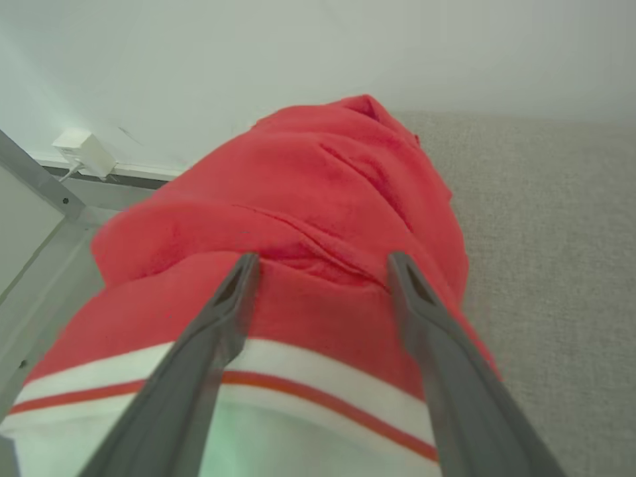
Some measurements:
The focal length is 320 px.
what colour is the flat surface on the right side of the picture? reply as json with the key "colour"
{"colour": "grey"}
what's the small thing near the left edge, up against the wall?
it's a small white boxy plug or adapter with a cable coming out of it.
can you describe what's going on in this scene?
a crumpled red cloth with white stripes lies in front of a pale wall, with two dark gripper fingers reaching over it. there's a grey fabric-like surface on the right, and a small white plug and some pale metal-looking framing on the left.
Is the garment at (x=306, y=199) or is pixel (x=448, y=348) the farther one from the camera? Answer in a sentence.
Of the garment at (x=306, y=199) and pixel (x=448, y=348), the one with the larger depth is the garment at (x=306, y=199).
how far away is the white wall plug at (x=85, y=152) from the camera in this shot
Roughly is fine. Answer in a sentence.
The camera sees the white wall plug at (x=85, y=152) at a depth of 62 cm.
